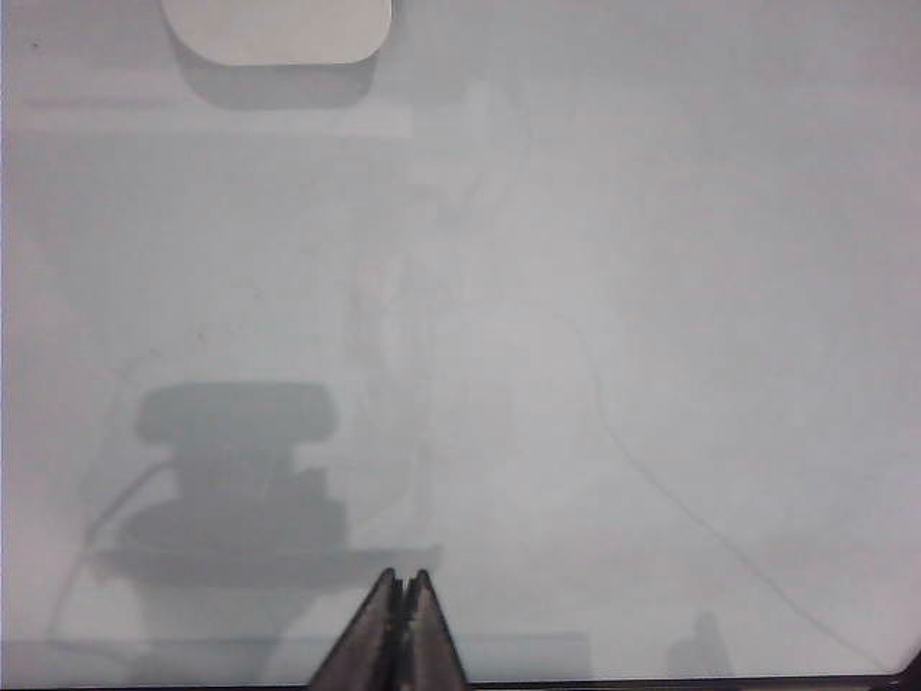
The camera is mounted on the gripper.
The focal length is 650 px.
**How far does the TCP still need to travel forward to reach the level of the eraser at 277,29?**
About 5.4 in.

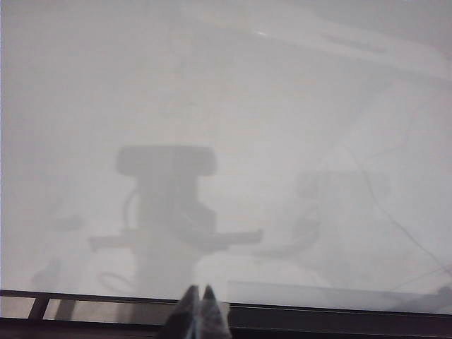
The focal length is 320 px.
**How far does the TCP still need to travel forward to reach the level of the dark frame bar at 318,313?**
About 7.9 in.

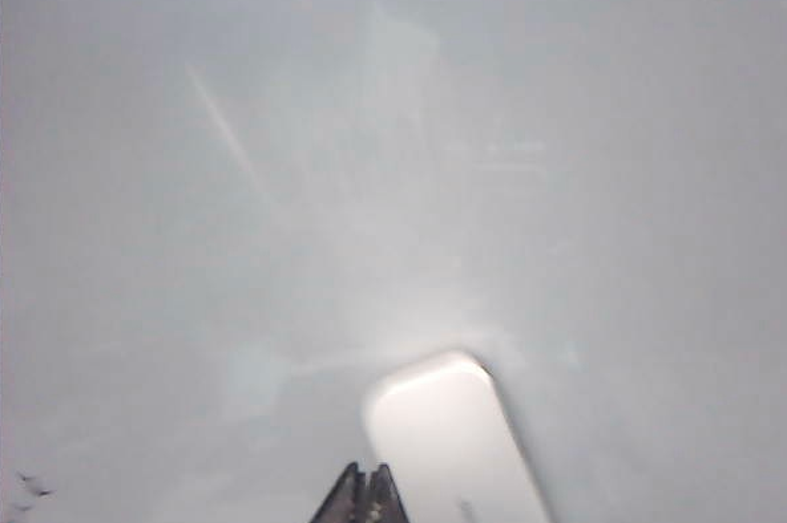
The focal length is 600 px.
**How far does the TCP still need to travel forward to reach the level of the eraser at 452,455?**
About 5.0 in.

